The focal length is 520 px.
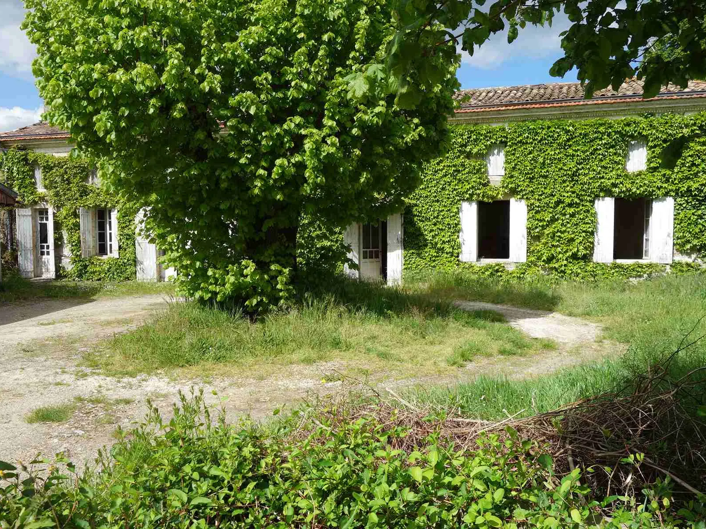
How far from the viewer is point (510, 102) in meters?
14.9

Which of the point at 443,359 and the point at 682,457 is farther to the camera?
the point at 443,359

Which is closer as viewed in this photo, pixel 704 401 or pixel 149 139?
pixel 704 401

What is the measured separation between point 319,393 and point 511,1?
4.13 meters

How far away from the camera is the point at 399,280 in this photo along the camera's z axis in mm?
15420

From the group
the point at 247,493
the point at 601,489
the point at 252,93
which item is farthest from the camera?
the point at 252,93

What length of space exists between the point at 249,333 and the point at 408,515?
18.5 feet

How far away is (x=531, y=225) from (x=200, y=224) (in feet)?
34.1

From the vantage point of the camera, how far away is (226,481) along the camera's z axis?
2.58 m

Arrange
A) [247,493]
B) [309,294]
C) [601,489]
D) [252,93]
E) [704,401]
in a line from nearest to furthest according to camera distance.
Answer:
[247,493], [601,489], [704,401], [252,93], [309,294]

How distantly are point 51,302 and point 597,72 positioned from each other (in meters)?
13.7

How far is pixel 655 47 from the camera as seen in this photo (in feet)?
12.0

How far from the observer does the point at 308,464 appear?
2.68 m

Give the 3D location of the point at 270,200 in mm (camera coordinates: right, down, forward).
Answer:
(-1289, -1004, 8102)

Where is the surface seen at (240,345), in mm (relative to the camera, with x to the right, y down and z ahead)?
(-1611, 1156, 7388)

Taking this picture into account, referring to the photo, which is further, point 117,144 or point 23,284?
point 23,284

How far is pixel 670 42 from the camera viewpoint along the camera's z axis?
3.66 m

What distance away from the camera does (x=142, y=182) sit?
802cm

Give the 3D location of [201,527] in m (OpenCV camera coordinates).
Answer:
(-0.66, 1.15, 2.26)

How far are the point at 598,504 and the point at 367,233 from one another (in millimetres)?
14534

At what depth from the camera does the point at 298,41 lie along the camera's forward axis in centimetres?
780

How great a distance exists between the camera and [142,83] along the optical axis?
677 cm

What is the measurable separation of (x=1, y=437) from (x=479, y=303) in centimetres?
972
